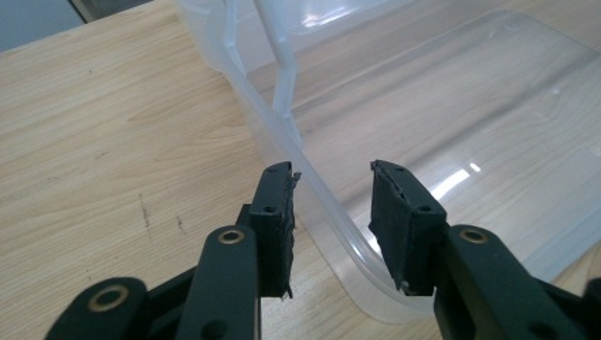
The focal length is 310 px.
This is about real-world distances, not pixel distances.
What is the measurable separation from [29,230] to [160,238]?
0.325 feet

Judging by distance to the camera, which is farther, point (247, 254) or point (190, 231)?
point (190, 231)

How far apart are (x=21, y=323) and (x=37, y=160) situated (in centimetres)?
12.9

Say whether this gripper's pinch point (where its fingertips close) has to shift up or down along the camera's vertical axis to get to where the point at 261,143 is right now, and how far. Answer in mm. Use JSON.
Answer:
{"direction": "up", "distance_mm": 27}

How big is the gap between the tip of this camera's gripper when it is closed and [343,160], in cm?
12.0

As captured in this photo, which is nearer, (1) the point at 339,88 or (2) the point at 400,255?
(2) the point at 400,255

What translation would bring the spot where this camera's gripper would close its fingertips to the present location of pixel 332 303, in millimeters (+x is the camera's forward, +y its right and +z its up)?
(65, 8, -72)

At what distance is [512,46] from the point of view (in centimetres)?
28.5

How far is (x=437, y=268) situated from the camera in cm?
7.7

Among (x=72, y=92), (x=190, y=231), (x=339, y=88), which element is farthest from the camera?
(x=72, y=92)

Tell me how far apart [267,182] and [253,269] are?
0.04m

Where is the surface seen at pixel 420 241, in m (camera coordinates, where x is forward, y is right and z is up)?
(0.078, 0.031, -0.018)

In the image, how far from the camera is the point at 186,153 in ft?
0.80

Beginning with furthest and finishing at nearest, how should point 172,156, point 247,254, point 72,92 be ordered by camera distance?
1. point 72,92
2. point 172,156
3. point 247,254

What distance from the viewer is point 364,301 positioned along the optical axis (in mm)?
177

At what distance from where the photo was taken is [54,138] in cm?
26.2

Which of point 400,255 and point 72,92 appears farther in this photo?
point 72,92

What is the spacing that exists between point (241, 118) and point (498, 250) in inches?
8.77

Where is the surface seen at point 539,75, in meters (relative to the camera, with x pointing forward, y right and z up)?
(0.262, 0.207, 0.080)

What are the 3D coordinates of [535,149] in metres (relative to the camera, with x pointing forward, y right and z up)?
(0.224, 0.173, 0.014)

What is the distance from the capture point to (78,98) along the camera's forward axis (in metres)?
0.29

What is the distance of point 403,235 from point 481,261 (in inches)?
0.85

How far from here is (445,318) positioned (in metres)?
0.07

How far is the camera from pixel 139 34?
1.099ft

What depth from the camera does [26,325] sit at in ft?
0.60

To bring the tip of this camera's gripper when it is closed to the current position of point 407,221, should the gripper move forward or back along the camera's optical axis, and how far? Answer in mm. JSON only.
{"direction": "back", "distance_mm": 34}

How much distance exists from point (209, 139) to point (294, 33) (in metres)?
0.15
